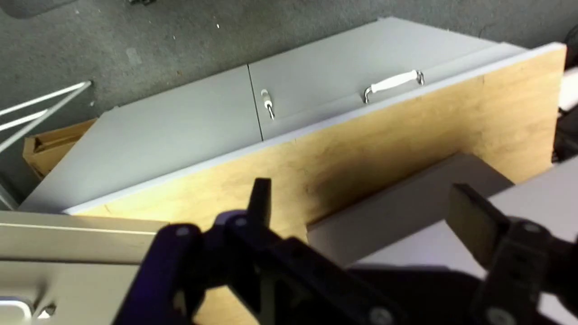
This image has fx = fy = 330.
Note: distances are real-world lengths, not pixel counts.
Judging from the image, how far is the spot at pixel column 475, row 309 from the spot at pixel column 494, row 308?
4 mm.
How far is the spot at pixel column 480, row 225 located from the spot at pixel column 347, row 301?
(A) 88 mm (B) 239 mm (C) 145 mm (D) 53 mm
A
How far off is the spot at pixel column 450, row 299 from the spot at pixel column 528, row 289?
17 mm.
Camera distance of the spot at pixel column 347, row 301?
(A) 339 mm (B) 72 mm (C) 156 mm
B
